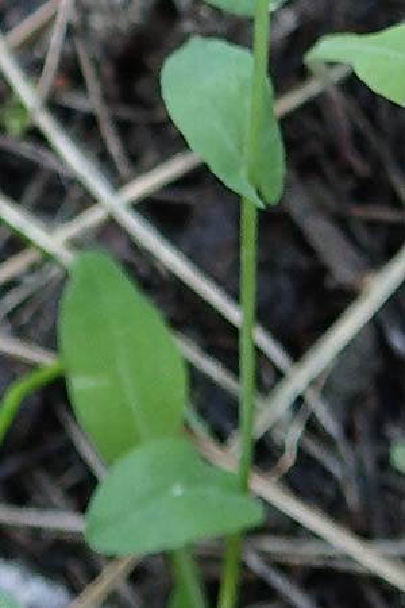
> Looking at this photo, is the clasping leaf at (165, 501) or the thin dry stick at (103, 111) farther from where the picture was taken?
thin dry stick
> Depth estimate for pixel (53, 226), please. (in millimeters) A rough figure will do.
211
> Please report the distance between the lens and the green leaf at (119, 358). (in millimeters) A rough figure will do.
190
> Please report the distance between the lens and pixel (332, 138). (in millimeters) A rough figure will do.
209
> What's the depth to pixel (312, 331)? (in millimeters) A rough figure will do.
206
